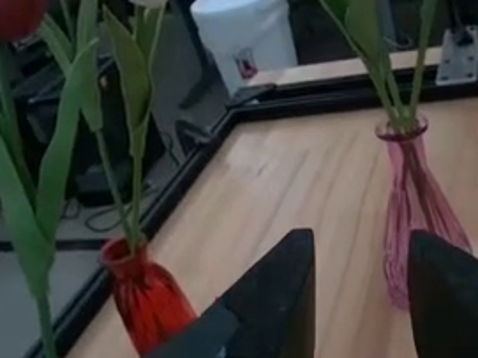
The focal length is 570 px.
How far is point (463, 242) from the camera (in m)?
0.411
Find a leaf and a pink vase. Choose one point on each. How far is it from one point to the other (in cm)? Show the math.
Leaf: pixel (85, 67), depth: about 25.0 cm
Pink vase: pixel (422, 210), depth: about 39.5 cm
Gap across the image: about 19.0 cm
Depth gap = 39.5 - 25.0 = 14.5 cm
Total distance = sqrt(gap across the image^2 + depth gap^2) = sqrt(19.0^2 + 14.5^2) = 23.9 cm
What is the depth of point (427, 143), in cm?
63.3
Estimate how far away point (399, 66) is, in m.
0.799
